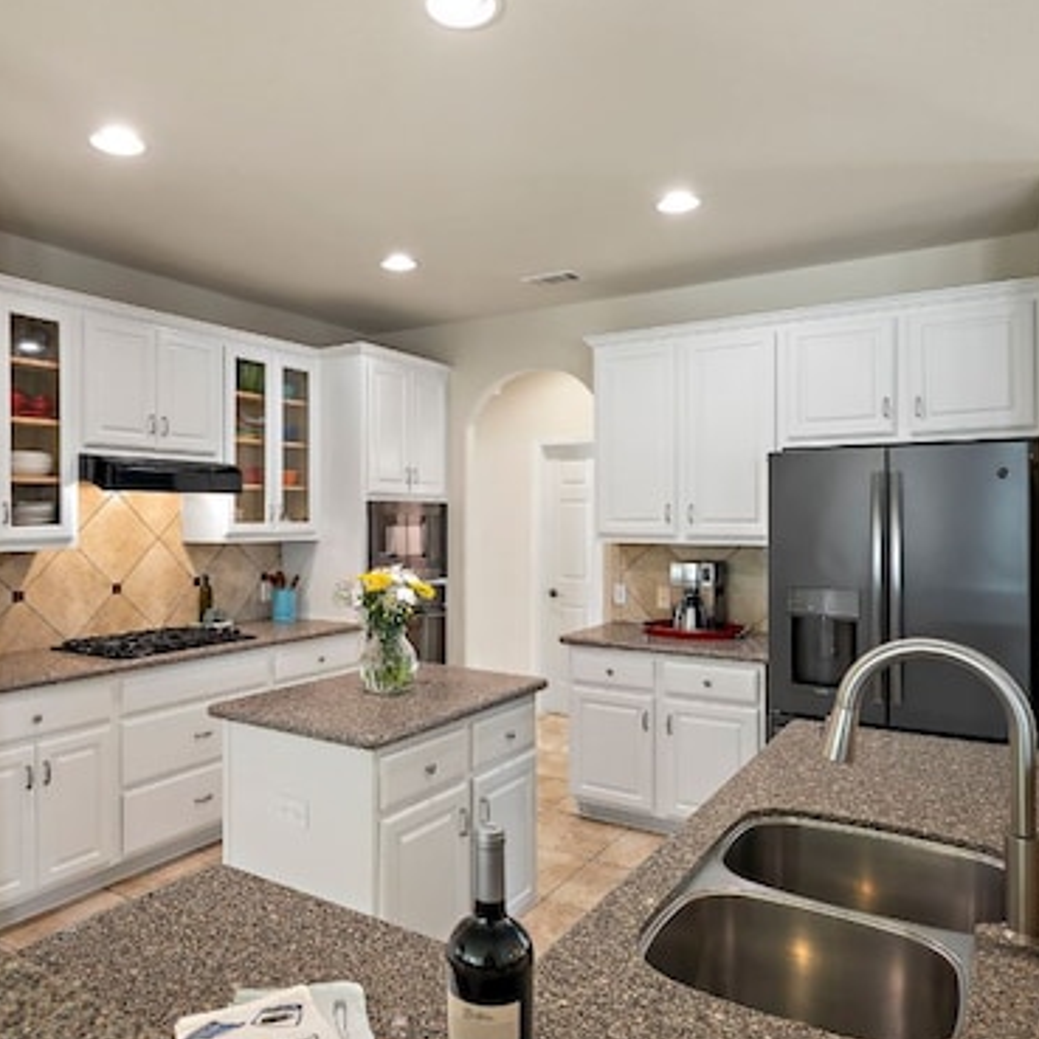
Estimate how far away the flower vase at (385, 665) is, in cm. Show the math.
Edge pixels: (395, 631), (395, 694)
Real span ≈ 20.6 cm
Apparent span = 694 − 631 = 63 px
Focal length ≈ 880 px
Depth = focal length × real span ÷ apparent span = 880 × 20.6 ÷ 63 = 287.7 cm
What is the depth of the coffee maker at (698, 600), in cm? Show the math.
Edge pixels: (698, 559), (698, 631)
Real span ≈ 35.9 cm
Apparent span = 631 − 559 = 72 px
Depth = focal length × real span ÷ apparent span = 880 × 35.9 ÷ 72 = 438.8 cm
